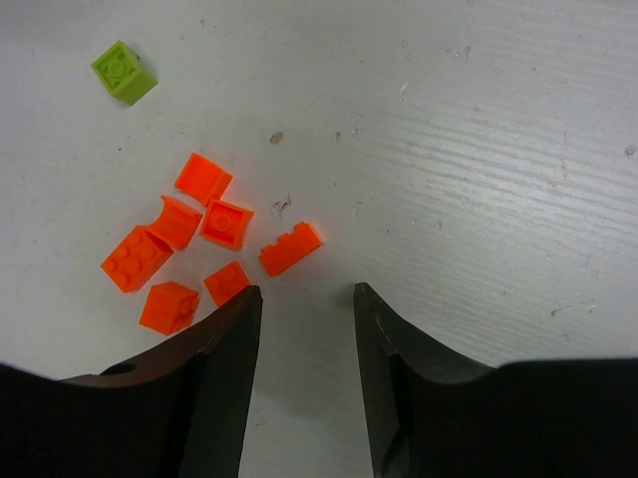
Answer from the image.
The horizontal direction the orange-red lego near (293,246) must move in the image to reach the lime green lego near (118,69) is left.
Moving the orange brick near (229,281) over to the lime green lego near (118,69) requires a horizontal shift in the frame to the left.
Along the image's vertical axis, the orange brick near (229,281) is displaced from the lime green lego near (118,69) in this direction: down.
